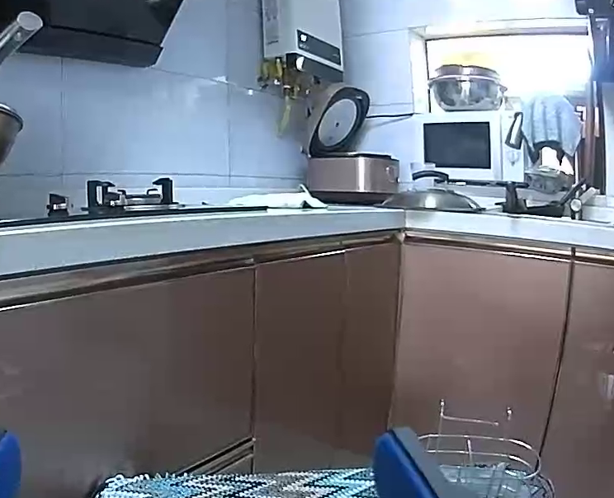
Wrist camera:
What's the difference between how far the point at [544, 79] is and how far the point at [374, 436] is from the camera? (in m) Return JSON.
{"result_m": 0.33}
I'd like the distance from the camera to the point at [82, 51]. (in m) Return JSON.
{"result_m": 1.04}
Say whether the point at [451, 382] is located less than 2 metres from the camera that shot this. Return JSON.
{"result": true}
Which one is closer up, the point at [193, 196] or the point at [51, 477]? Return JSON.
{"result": "point at [51, 477]"}
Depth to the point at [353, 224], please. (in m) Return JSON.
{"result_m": 1.05}
